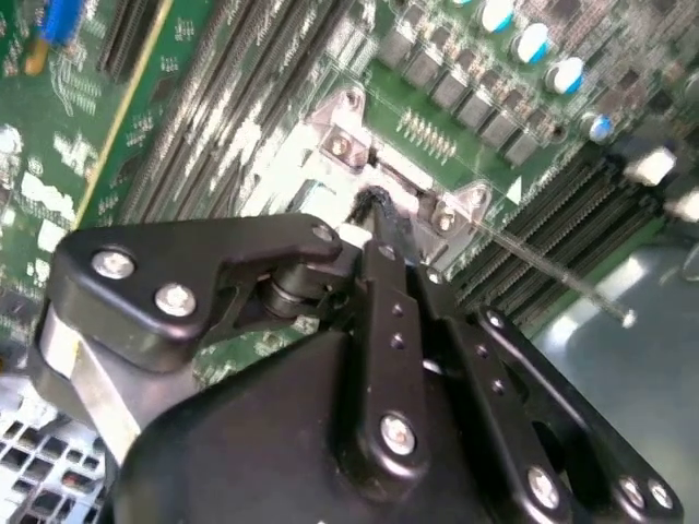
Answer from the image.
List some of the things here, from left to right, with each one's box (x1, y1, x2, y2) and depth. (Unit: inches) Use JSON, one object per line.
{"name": "perforated metal panel", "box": [0, 376, 105, 524], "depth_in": 9.4}
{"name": "green circuit board", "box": [0, 0, 699, 383], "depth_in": 6.1}
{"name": "black memory slot", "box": [97, 0, 159, 81], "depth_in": 5.0}
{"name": "black memory slot", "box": [120, 0, 259, 223], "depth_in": 5.2}
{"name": "black memory slot", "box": [145, 0, 293, 222], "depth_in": 5.7}
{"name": "black memory slot", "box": [173, 0, 317, 219], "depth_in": 5.4}
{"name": "black memory slot", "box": [178, 0, 353, 219], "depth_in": 5.5}
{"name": "black memory slot", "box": [240, 0, 354, 178], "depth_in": 5.7}
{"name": "metal lever rod", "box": [443, 193, 637, 329], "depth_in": 6.3}
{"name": "black memory slot", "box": [454, 165, 596, 300], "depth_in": 5.9}
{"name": "black memory slot", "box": [462, 177, 613, 309], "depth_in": 5.8}

